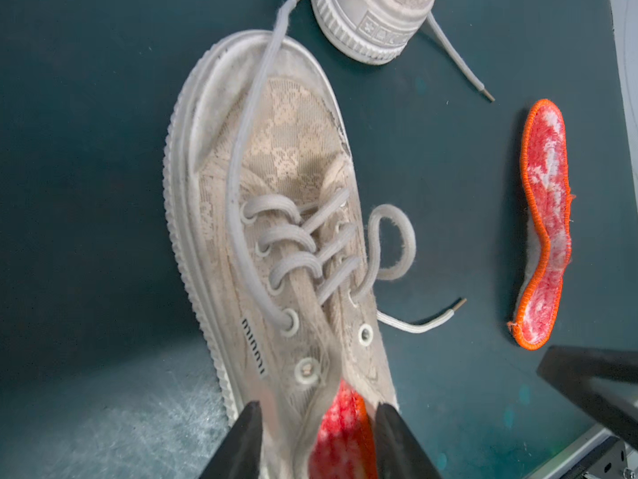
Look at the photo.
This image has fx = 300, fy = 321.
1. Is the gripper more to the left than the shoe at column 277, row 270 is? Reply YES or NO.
NO
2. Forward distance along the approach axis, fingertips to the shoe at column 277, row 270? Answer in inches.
1.2 in more.
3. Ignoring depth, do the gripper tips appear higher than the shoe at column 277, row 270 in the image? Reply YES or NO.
NO.
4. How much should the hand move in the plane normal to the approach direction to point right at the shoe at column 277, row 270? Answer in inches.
It's 0.6 in left and 1.4 in up in the gripper's frame.
